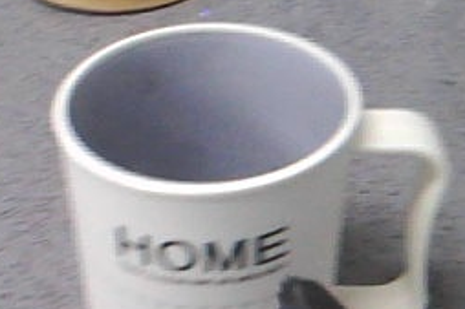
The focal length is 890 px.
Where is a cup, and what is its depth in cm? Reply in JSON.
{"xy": [207, 138], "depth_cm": 28.2}
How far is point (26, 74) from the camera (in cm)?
43.6
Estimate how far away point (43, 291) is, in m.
0.316
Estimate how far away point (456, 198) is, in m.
0.338
